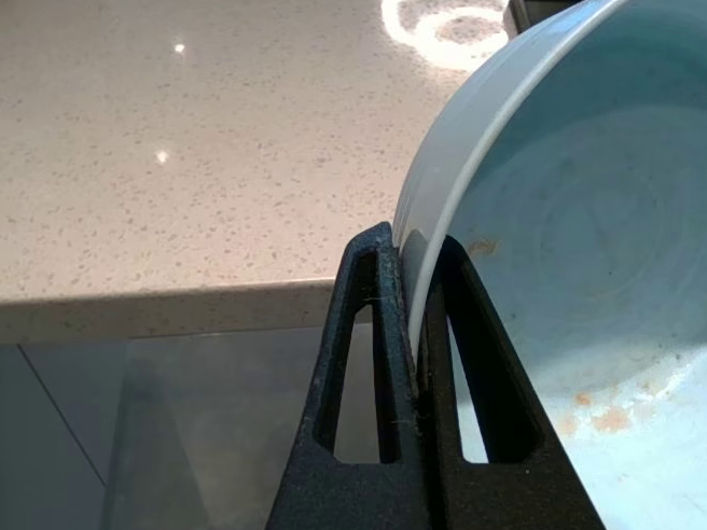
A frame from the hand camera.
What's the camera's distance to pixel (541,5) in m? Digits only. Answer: 0.570
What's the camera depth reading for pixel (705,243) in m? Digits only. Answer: 0.222
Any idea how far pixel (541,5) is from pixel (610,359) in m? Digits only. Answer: 0.419
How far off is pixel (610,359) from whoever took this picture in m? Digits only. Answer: 0.230
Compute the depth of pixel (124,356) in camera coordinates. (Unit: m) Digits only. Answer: 1.196
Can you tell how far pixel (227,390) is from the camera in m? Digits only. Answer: 1.298
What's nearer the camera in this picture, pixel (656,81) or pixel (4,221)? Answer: pixel (656,81)
